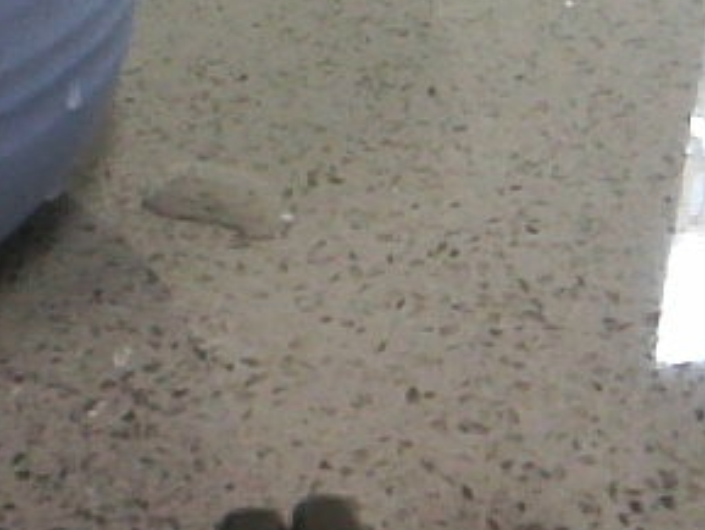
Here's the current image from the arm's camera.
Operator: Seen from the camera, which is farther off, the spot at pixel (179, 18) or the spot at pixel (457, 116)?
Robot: spot at pixel (179, 18)
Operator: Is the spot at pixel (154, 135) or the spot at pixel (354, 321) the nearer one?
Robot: spot at pixel (354, 321)
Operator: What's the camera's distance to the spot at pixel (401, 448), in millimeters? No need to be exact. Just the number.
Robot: 176
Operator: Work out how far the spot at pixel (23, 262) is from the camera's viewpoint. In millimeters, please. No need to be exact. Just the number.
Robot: 214
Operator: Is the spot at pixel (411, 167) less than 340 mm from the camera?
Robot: yes
